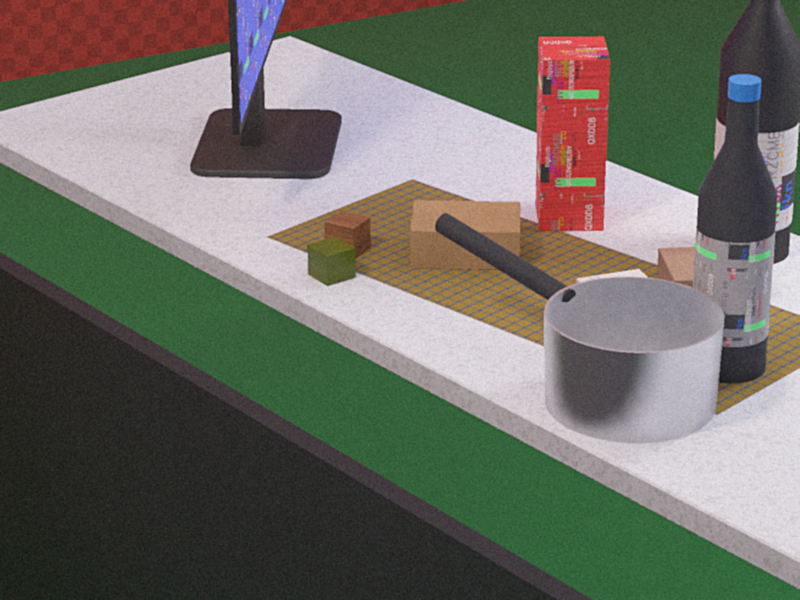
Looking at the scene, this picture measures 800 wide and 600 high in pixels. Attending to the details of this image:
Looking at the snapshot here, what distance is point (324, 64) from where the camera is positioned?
3.11m

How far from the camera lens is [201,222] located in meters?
2.61

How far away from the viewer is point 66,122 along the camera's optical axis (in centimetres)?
290.9

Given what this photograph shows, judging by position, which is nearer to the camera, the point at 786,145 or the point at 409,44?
the point at 786,145

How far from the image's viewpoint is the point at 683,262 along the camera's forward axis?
2.43 metres

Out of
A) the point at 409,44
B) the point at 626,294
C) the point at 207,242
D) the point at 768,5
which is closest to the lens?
the point at 626,294

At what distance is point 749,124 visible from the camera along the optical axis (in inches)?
84.50

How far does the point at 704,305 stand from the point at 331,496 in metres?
0.49

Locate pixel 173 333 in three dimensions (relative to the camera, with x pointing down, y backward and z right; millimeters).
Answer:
(58, -3959, -393)

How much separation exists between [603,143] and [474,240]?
0.32m

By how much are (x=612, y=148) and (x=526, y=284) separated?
8.390 feet

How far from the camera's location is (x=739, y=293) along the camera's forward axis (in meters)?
2.19

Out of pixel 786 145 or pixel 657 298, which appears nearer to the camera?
pixel 657 298

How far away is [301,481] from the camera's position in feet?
6.30

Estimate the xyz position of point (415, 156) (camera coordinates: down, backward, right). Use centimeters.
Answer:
(-17.6, -279.5, 1.9)

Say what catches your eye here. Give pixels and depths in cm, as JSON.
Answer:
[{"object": "cube", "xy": [331, 261], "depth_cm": 243.8}, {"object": "pot", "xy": [624, 322], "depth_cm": 225.3}]

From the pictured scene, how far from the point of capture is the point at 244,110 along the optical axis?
2.56m

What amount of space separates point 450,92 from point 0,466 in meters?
2.83
